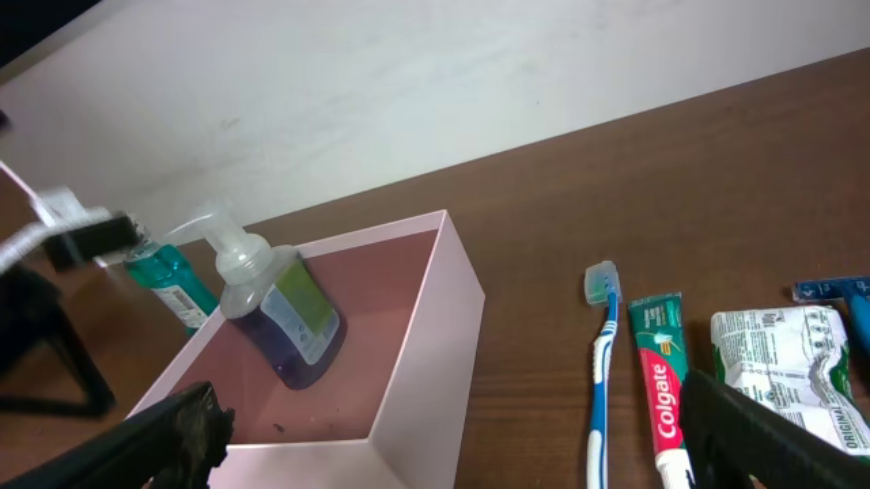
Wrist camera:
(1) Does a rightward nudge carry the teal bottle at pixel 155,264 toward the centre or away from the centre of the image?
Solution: Toward the centre.
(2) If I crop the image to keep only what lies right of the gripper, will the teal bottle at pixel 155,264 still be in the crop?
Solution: No.
